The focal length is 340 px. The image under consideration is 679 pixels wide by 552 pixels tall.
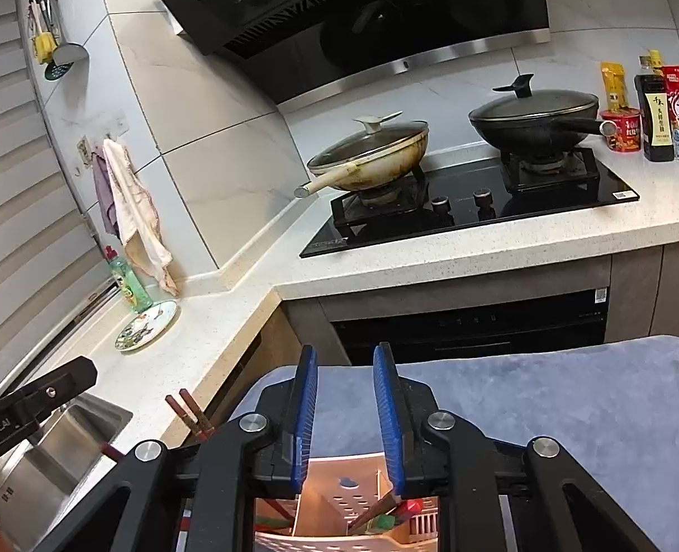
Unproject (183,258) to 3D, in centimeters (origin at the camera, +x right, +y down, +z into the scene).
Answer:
(-39.1, -4.2, 80.5)

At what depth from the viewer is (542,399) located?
34.0 cm

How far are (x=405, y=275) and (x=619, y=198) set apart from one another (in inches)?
17.94

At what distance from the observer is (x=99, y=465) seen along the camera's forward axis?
39.6 centimetres

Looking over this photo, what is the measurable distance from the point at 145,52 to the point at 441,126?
2.855 feet

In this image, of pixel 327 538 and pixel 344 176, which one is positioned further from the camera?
pixel 344 176

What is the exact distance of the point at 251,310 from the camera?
0.674m

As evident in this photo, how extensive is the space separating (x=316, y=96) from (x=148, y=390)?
943 millimetres

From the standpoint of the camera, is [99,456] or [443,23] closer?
[99,456]

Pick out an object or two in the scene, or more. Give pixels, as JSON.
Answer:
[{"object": "soy sauce bottle", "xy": [655, 119]}]

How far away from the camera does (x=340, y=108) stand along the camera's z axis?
104.8 cm

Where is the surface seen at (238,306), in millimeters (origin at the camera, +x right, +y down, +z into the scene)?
(-214, 64, 714)

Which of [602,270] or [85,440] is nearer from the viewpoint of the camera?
[602,270]

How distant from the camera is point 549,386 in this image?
350 mm

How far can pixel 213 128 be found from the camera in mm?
810

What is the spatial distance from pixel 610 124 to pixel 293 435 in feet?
1.685

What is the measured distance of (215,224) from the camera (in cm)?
79.2

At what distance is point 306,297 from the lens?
72.6 cm
